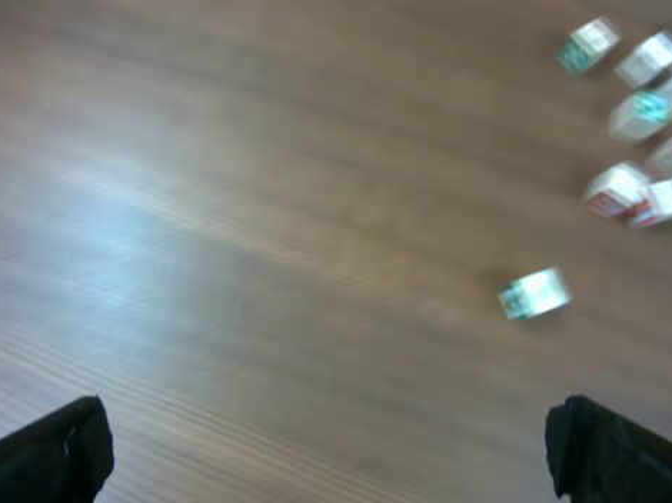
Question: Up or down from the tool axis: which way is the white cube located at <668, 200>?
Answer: down

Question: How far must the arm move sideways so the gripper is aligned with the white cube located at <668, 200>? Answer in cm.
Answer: right: 28.1

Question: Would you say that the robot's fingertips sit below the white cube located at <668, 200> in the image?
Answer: yes

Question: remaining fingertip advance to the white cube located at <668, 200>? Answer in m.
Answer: 0.303

